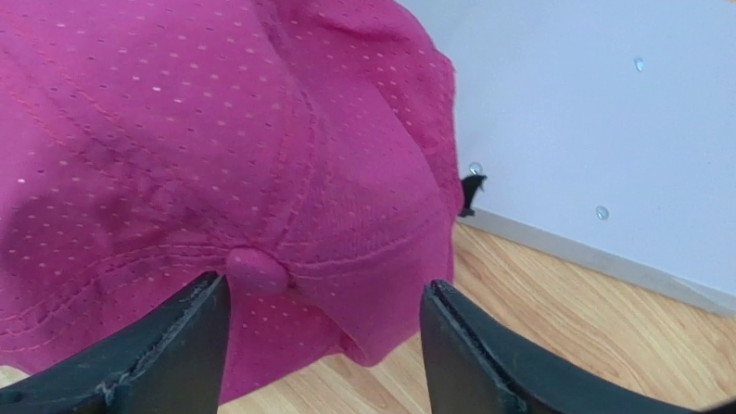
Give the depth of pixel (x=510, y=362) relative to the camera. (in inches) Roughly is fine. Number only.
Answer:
4
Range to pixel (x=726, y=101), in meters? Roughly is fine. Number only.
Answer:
0.45
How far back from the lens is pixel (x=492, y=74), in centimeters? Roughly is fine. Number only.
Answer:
41
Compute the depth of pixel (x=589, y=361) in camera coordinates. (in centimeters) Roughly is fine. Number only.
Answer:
39
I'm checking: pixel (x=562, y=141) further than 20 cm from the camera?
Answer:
Yep
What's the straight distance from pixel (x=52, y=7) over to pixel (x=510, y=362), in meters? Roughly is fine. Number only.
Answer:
0.11
